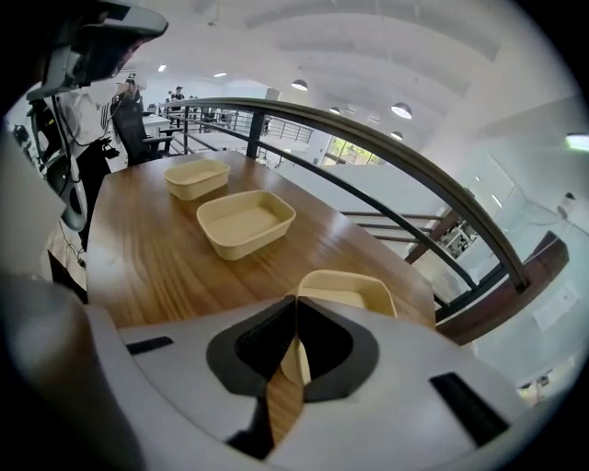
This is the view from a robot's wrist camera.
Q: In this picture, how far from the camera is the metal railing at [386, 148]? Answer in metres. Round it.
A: About 0.39 metres.
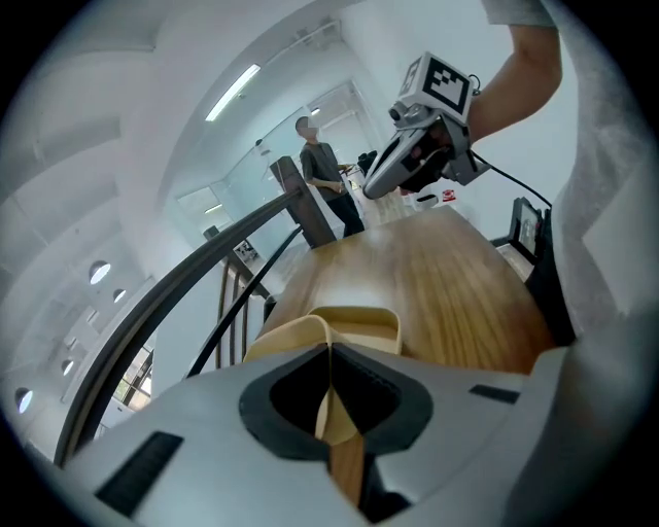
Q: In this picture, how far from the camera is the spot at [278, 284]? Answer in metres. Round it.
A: About 2.90 metres.
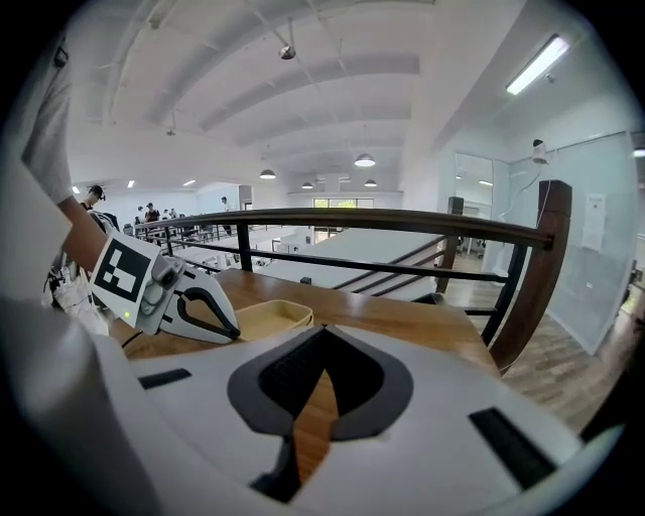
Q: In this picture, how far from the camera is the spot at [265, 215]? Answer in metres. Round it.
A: About 0.71 metres.
